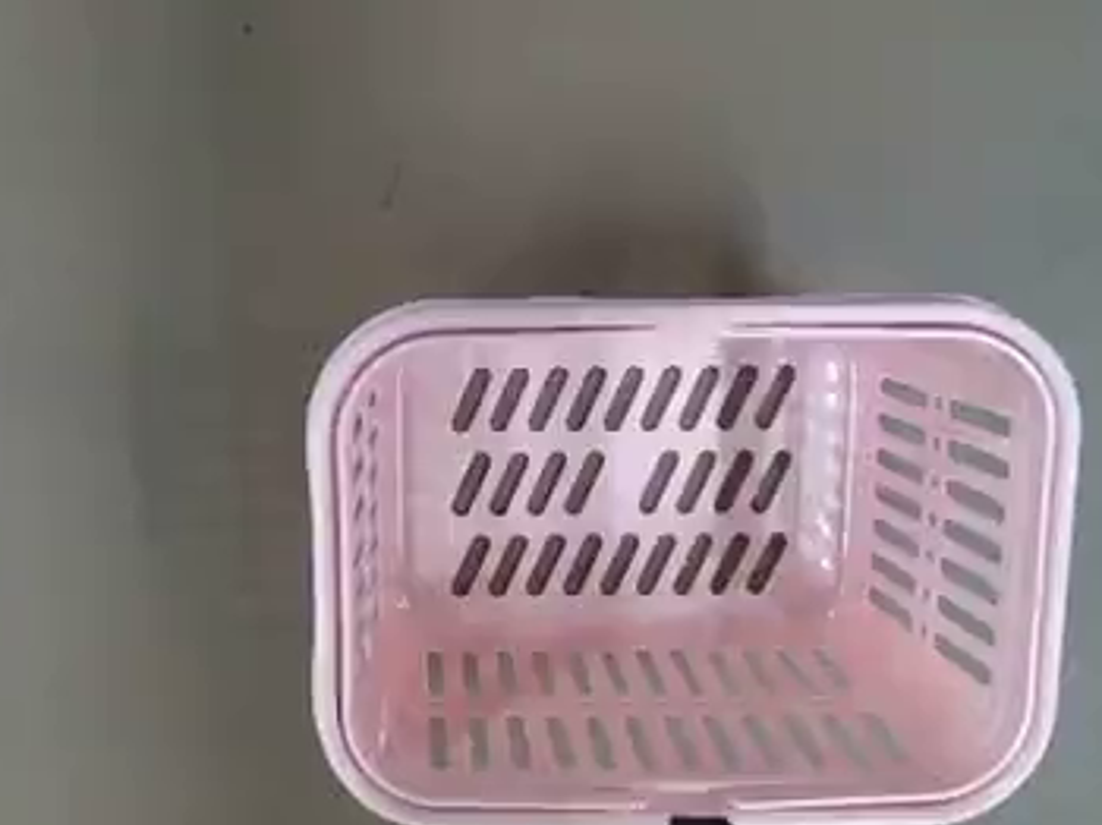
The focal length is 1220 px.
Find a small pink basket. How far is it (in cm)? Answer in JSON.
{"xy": [662, 558], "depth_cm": 59.7}
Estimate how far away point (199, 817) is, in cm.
62.5
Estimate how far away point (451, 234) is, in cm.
57.4
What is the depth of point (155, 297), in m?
0.582
